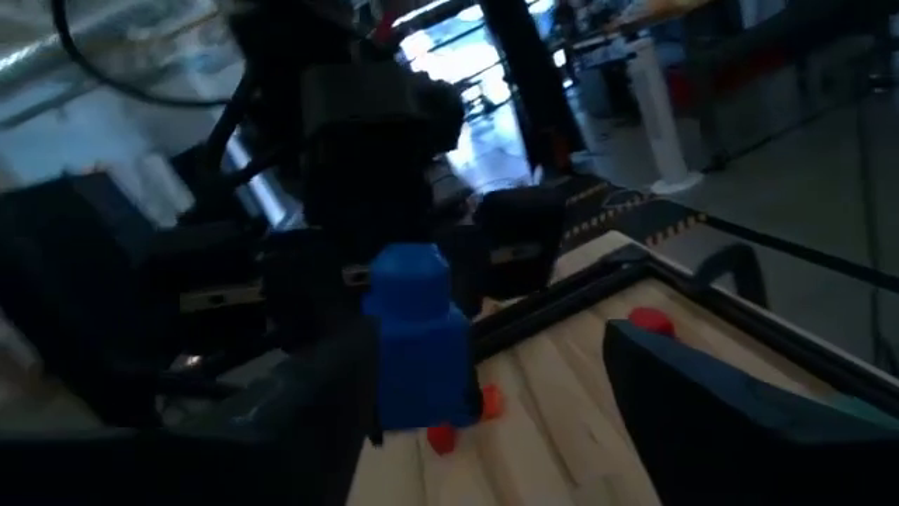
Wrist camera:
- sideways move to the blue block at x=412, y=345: 2.4 cm left
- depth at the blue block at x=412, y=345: 14.2 cm
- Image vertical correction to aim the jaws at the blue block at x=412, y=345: Down
